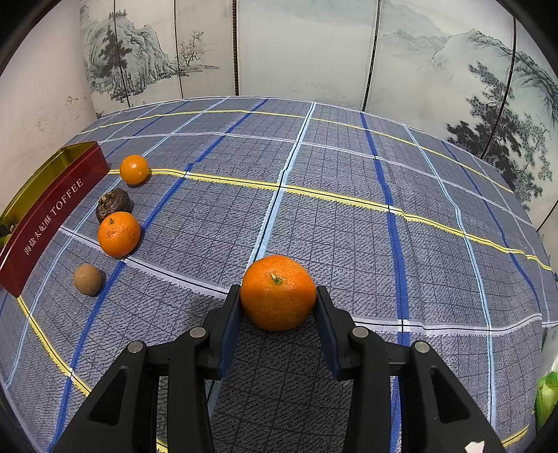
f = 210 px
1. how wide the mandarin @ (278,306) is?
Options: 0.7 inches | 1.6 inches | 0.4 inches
1.6 inches
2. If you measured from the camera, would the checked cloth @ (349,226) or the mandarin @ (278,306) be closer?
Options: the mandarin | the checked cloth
the mandarin
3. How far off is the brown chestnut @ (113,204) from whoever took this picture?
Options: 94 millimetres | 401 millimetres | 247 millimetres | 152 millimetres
152 millimetres
